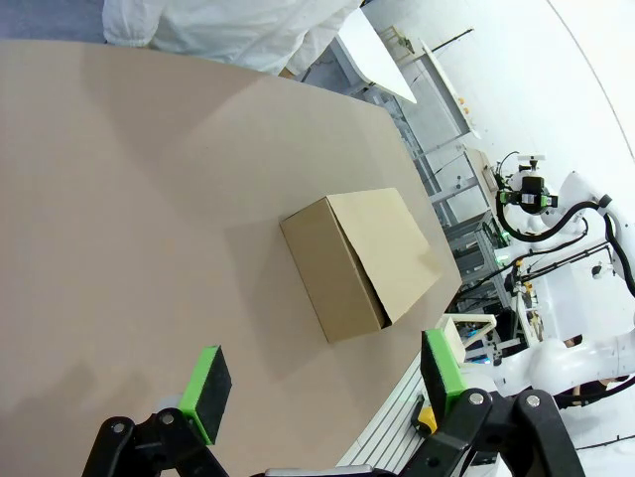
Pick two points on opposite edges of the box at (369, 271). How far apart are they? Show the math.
Physical size ≈ 18.0 cm
Edges: (338, 194), (391, 324)
Size in the image = √((391 − 338)² + (324 − 194)²) = 140 px
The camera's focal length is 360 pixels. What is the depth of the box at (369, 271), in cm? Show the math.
Distance = focal length × physical size / size in the image = 360 × 18.0 / 140 = 46.3 cm
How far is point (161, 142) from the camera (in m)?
0.372
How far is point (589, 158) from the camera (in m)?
3.006
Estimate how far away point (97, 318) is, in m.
0.259
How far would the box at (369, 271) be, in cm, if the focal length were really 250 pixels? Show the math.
Distance = focal length × physical size / size in the image = 250 × 18.0 / 140 = 32.1 cm
